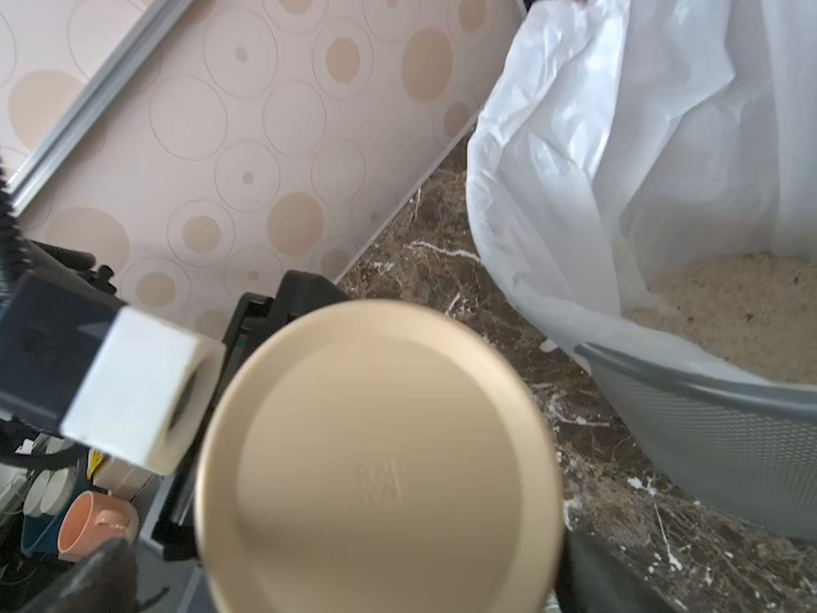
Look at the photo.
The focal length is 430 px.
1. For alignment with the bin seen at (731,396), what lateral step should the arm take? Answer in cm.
right 11.0
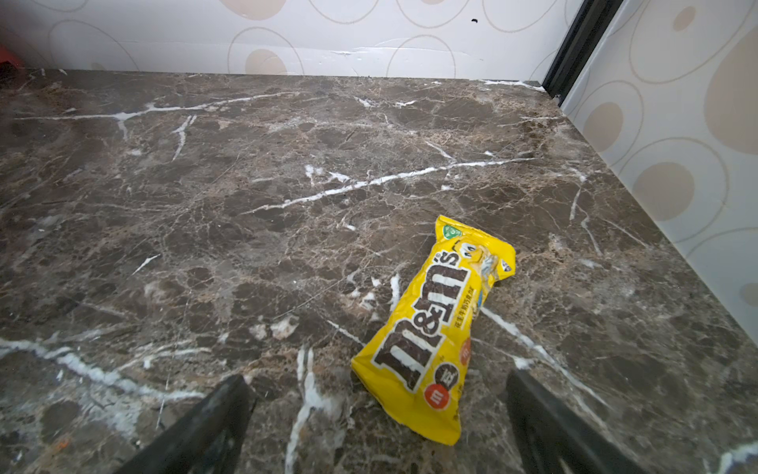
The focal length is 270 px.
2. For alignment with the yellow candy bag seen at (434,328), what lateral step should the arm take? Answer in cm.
right 3.0
